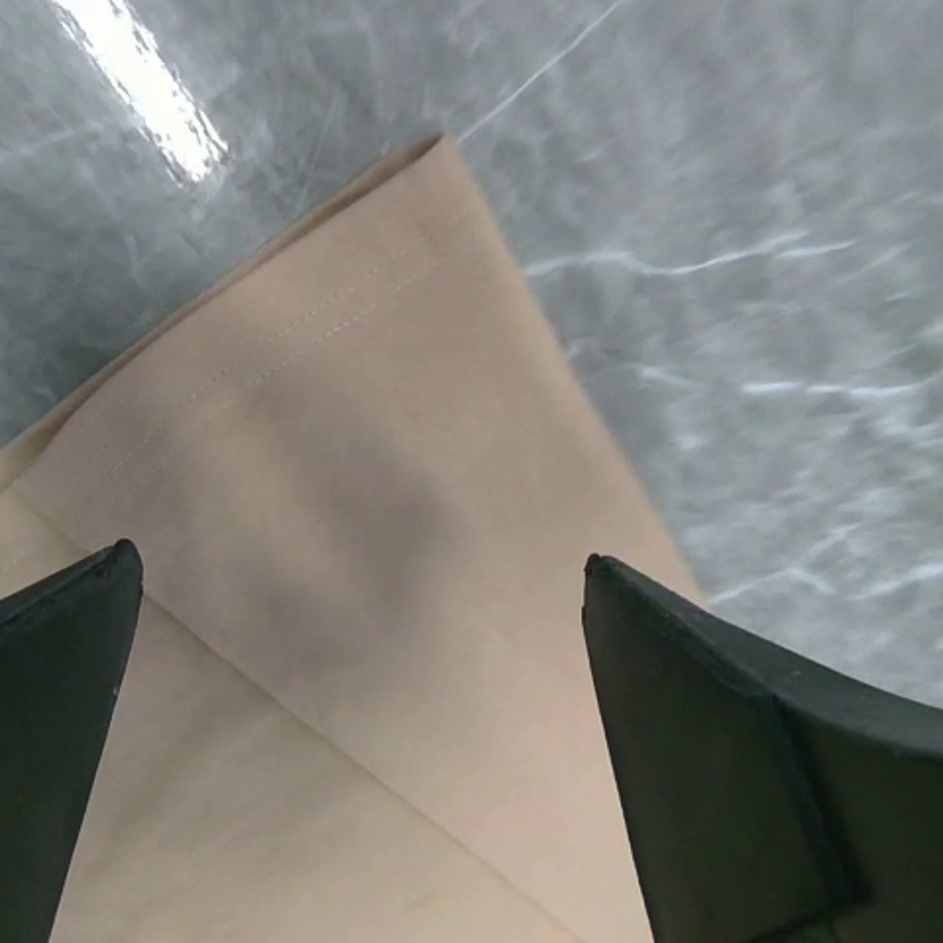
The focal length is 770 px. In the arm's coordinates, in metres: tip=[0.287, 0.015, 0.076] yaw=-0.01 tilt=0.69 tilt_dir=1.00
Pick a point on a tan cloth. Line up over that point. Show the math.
Tan cloth: at (360, 470)
Going straight down, the gripper lands at: (275, 476)
Offset right in the image: about 0.023 m
Offset up in the image: about -0.001 m
Image right, in the arm's axes = (cos(yaw), sin(yaw)) = (cos(-0.01), sin(-0.01)) = (1.000, -0.010)
Image up, in the arm's axes = (-sin(yaw), cos(yaw)) = (0.010, 1.000)
Move = offset right * image right + offset up * image up = 0.023 * (1.000, -0.010) + (-0.001) * (0.010, 1.000) = (0.023, -0.001) m
New position = tip + move = (0.287, 0.015) + (0.023, -0.001) = (0.310, 0.014) m
Distance to move = sqrt(0.023^2 + (-0.001)^2) = 0.023 m
Lined up already (within 0.02 m)? 0.023 >= 0.02, so no
